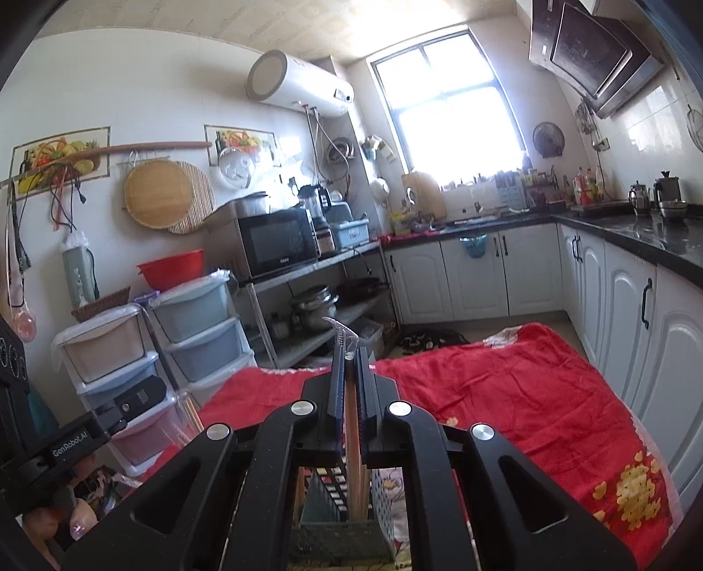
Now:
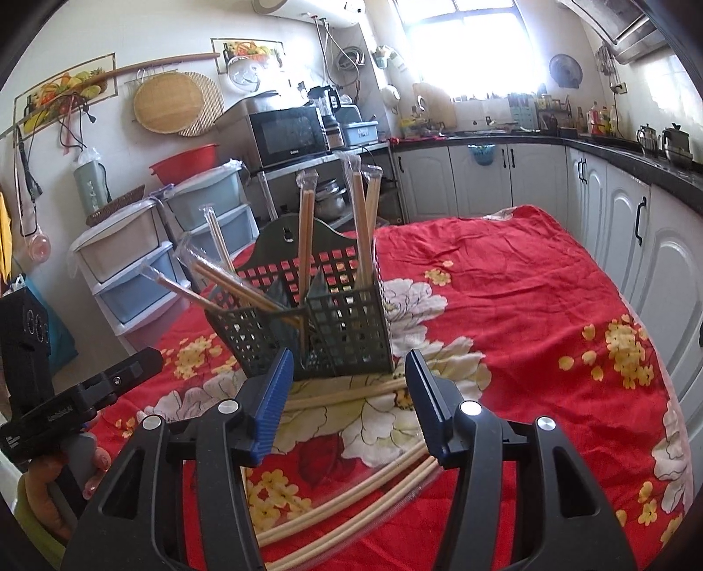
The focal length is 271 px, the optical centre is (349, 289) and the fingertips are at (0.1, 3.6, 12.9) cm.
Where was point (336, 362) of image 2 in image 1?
[333, 554]
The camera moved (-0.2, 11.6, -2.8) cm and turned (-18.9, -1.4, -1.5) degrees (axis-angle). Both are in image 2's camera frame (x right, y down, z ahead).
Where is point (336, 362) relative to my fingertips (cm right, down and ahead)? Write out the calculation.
Same point in image 1: (333, 554)
Lens distortion: too large to triangulate
Depth ~ 26.3 cm
Right of the camera ~ -1.3 cm
Down from the camera ~ 7.3 cm
Offset = (right, down, depth) - fingertips = (-1.3, 7.3, 26.3) - (0.1, 3.6, 12.9) = (-1.4, 3.7, 13.4) cm
If I closed now, would that point be between the fingertips? no
